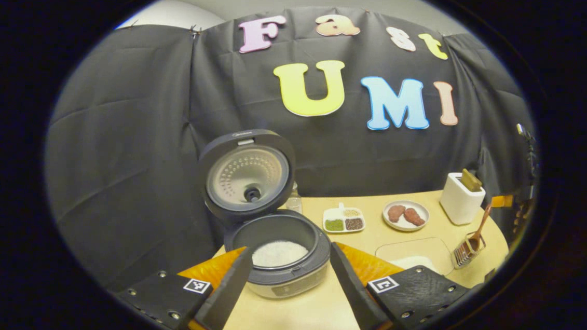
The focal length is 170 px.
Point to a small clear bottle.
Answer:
[295,201]

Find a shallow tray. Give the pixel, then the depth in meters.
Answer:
(414, 252), 0.355 meters

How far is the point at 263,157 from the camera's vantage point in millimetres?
386

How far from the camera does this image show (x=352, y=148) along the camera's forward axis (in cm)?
77.3

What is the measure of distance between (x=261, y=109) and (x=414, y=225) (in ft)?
3.011

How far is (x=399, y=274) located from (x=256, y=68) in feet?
3.173

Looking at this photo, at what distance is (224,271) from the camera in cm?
8.4

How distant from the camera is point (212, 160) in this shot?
0.306m

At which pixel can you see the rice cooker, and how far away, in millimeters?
(280, 257), 394 millimeters

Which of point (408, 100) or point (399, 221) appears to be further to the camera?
point (408, 100)

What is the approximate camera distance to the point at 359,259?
98mm

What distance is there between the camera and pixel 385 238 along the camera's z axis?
18.57 inches

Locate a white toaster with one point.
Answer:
(461, 197)

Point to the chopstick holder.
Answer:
[465,253]

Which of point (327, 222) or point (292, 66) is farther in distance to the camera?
point (292, 66)

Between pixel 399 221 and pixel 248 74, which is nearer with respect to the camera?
pixel 399 221

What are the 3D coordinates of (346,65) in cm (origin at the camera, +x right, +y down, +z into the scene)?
(26.5, -57.1, 65.7)

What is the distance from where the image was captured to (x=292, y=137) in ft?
2.627

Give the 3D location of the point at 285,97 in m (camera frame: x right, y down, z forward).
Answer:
(-0.038, -0.373, 0.749)

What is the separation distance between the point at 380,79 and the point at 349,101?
0.230m

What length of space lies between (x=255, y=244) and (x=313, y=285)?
0.697 ft

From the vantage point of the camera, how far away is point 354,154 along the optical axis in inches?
30.69
